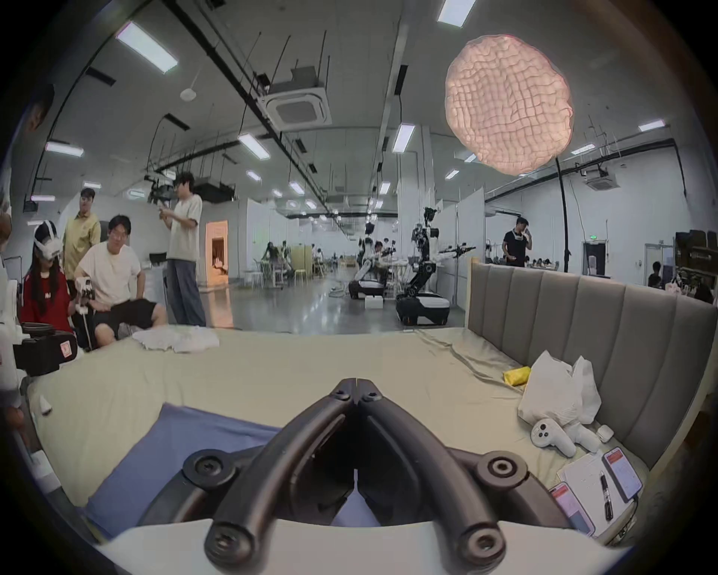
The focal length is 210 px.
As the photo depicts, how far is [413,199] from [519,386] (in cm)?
599.8

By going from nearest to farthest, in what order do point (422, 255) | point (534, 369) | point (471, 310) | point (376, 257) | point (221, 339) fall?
1. point (534, 369)
2. point (221, 339)
3. point (471, 310)
4. point (422, 255)
5. point (376, 257)

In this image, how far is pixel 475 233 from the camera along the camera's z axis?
8.236 ft

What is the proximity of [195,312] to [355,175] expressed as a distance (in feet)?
23.22

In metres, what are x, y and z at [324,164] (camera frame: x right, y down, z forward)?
(-1.216, -4.380, 6.643)

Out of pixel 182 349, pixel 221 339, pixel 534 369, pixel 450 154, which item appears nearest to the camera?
pixel 534 369

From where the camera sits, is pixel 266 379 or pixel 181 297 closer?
pixel 266 379

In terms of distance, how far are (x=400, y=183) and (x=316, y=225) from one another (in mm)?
3195

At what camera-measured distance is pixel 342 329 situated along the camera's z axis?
2.54 m

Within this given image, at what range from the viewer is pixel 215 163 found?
199.92 inches

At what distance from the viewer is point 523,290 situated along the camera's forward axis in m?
0.62

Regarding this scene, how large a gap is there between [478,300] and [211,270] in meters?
7.81

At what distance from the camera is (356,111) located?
434.5 centimetres

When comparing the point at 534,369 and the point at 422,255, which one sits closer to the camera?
the point at 534,369

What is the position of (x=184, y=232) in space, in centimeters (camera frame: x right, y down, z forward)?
(-176.9, -56.0, 162.7)

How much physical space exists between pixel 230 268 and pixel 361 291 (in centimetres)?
507.4

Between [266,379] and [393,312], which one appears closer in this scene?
[266,379]

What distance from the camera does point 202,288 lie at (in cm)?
522.5

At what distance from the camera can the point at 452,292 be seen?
3508 millimetres

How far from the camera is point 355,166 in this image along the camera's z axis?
21.848ft

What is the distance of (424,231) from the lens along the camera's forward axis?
249.5cm

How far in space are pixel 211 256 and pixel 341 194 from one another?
5287 mm

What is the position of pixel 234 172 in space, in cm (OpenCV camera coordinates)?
(-426.3, -394.3, 573.9)
